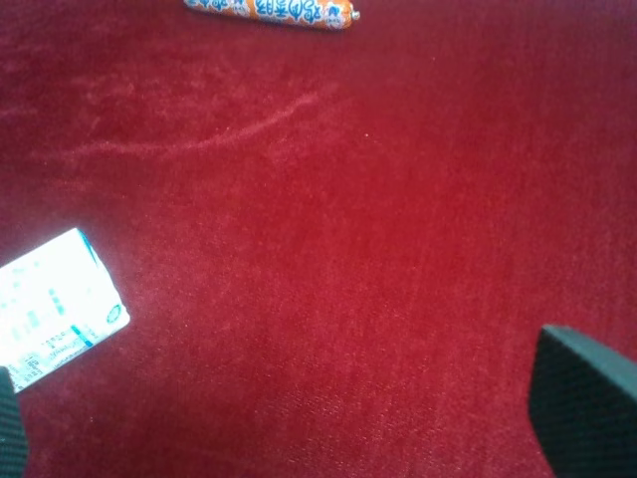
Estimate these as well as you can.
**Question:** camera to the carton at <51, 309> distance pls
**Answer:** That's 37.3 cm.

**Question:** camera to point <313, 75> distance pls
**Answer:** That's 53.2 cm.

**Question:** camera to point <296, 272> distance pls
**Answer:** That's 41.7 cm.

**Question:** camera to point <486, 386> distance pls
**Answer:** That's 36.3 cm.

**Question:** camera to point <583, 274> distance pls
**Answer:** That's 40.0 cm.

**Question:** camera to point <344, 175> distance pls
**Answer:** That's 46.2 cm.

